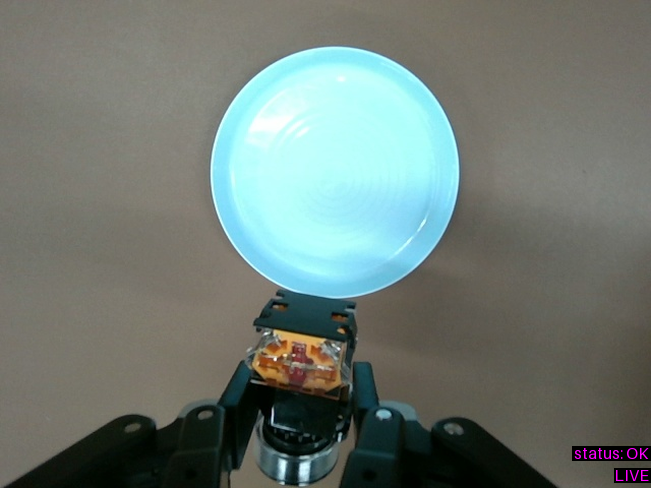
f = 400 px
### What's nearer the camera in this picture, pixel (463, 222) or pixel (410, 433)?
pixel (410, 433)

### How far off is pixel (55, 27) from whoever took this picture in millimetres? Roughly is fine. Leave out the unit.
292

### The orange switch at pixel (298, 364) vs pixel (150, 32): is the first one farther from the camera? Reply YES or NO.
NO

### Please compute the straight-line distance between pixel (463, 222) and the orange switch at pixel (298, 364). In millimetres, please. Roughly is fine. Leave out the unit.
232

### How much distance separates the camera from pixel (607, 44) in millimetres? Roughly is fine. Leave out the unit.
287

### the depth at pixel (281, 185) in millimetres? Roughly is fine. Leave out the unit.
309

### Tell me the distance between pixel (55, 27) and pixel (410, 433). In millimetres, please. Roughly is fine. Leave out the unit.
362

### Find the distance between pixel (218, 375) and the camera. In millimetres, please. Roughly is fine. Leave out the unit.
354

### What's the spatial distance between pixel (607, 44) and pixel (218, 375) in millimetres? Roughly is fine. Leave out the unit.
408

